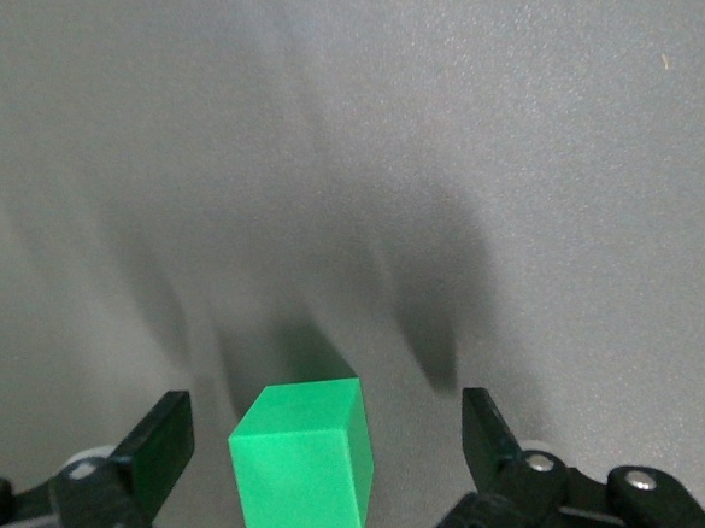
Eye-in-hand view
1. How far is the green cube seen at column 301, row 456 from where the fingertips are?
38 mm from the fingertips.
